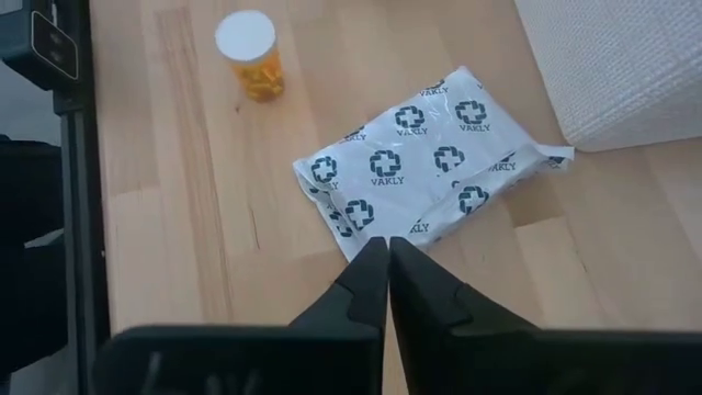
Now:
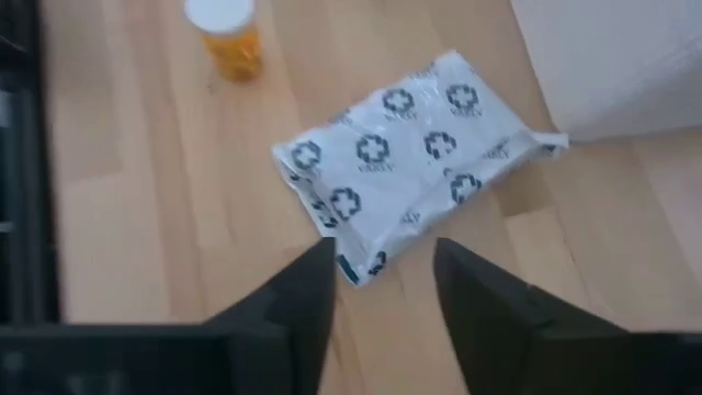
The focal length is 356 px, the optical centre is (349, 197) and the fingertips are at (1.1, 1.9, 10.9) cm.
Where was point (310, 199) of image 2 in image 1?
[328, 210]
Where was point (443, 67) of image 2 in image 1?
[452, 84]
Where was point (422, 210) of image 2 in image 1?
[432, 220]
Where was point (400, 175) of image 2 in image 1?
[411, 187]
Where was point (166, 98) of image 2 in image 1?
[197, 118]
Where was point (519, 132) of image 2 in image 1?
[525, 145]
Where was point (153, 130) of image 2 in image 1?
[186, 147]
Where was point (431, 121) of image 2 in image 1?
[440, 136]
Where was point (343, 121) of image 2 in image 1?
[358, 137]
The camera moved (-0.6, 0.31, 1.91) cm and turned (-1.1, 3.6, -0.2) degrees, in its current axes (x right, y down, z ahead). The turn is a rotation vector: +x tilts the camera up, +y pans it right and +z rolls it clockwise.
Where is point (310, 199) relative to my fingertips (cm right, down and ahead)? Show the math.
Same point in image 1: (328, 210)
Lens distortion: small
Without the rotation = (328, 210) rotated by (1.1, -3.6, 0.2) degrees = (305, 203)
Parallax in x = 305 - 310 = -5 px, too small to triangulate
Depth ≈ 26.8 cm
Right of the camera = (x - centre x) × depth / focal length = (310 - 349) × 26.8 / 356 = -2.9 cm
Down from the camera = (y - centre y) × depth / focal length = (199 - 197) × 26.8 / 356 = 0.2 cm
From the fingertips = (right, down, depth) - fingertips = (-2.9, 0.2, 26.8) - (1.1, 1.9, 10.9) = (-4.0, -1.7, 15.9) cm
Would the fingertips close on that exact spot? no
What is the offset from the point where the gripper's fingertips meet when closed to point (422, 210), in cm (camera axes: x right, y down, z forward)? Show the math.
Same point in image 1: (432, 220)
Lens distortion: small, but the parallax is too slight for a reliable depth
Depth ≈ 23.2 cm
Right of the camera = (x - centre x) × depth / focal length = (422 - 349) × 23.2 / 356 = 4.8 cm
Down from the camera = (y - centre y) × depth / focal length = (210 - 197) × 23.2 / 356 = 0.8 cm
From the fingertips = (right, down, depth) - fingertips = (4.8, 0.8, 23.2) - (1.1, 1.9, 10.9) = (3.7, -1.1, 12.3) cm
Would the fingertips close on that exact spot? no
